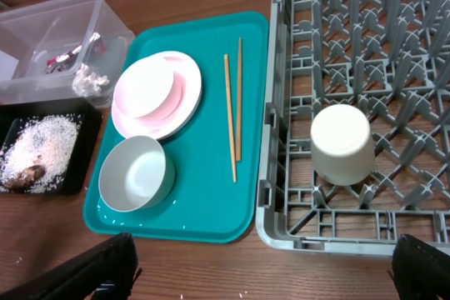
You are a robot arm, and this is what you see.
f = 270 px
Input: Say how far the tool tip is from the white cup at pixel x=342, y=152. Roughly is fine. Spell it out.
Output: one hundred seventy-six millimetres
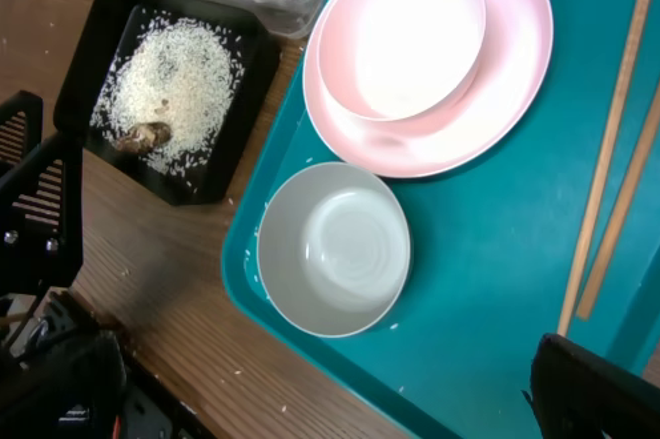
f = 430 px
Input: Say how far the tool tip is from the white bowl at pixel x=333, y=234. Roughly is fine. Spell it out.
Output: two hundred fifty-two millimetres
